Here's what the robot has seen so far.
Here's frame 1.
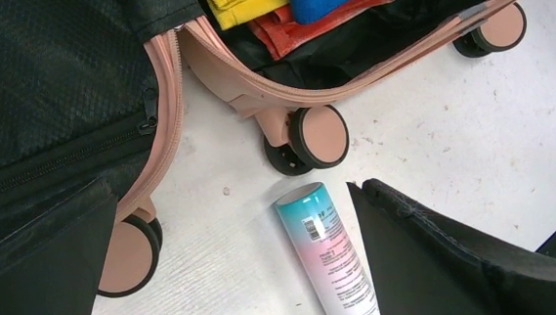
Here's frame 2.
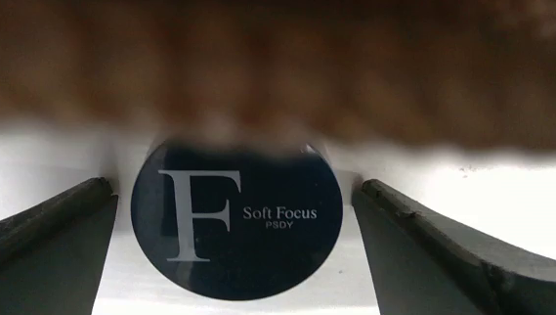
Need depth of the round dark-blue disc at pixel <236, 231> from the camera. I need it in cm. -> ~12.8 centimetres.
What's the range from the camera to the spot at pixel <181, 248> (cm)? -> ~13.0 centimetres.
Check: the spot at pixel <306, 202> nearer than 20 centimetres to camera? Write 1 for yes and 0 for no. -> 1
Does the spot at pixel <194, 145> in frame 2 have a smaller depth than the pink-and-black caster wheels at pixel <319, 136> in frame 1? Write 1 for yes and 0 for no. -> 1
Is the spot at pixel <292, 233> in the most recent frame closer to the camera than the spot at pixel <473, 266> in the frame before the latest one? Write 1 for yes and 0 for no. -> 0
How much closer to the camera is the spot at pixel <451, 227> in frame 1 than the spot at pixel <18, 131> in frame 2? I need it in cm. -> 3.9 centimetres.
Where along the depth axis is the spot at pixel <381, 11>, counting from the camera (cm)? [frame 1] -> ~39.2 centimetres.
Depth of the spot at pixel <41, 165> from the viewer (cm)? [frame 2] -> ~14.4 centimetres.
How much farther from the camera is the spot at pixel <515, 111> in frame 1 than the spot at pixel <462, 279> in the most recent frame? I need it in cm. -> 42.5 centimetres.
